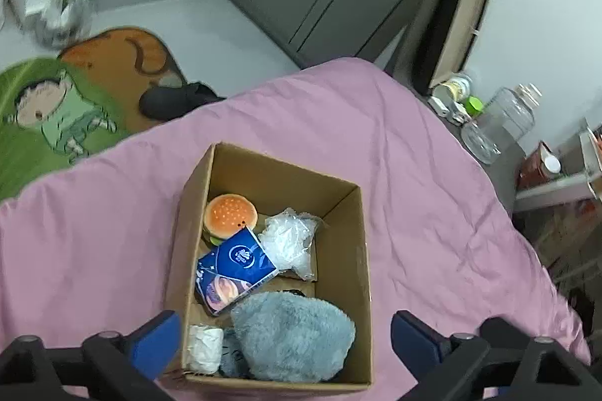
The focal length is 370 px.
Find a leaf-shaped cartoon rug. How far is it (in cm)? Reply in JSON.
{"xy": [15, 129], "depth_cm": 72.6}
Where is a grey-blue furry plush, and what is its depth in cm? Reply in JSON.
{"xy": [294, 336], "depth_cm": 26.1}
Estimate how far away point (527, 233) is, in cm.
101.2
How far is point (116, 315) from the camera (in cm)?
29.1
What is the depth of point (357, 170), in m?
0.502
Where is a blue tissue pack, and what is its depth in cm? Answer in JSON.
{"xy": [235, 267], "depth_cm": 31.9}
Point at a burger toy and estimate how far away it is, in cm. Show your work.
Location: (230, 214)
Opposite edges: (219, 195), (235, 233)
Apparent size = sqrt((235 - 219)^2 + (233 - 195)^2) = 41 px
Real size: about 4.1 cm
Distance = focal length * real size / apparent size = 370 * 4.1 / 41 = 37.0 cm
